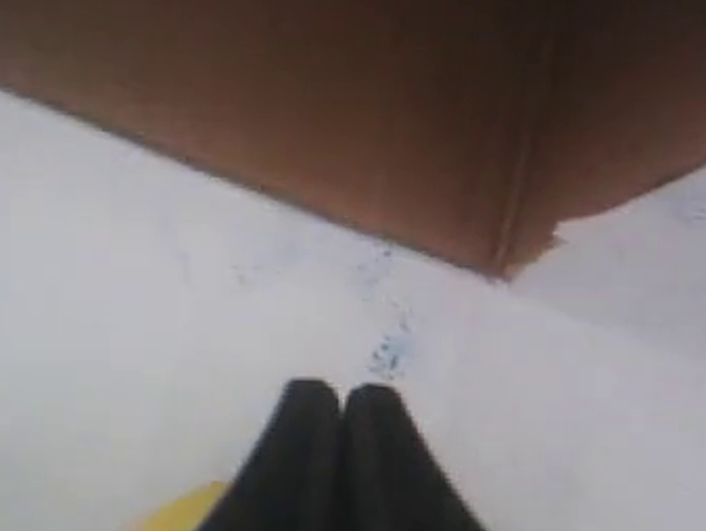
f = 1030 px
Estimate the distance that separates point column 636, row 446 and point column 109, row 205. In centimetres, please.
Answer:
Straight line: 11.0 centimetres.
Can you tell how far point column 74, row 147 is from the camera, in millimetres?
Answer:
It's 190 millimetres away.
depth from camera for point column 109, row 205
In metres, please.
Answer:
Depth: 0.190 metres.
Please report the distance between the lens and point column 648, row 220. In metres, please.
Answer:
I'd say 0.217 metres.
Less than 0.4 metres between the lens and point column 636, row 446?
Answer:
yes
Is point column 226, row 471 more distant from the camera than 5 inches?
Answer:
yes
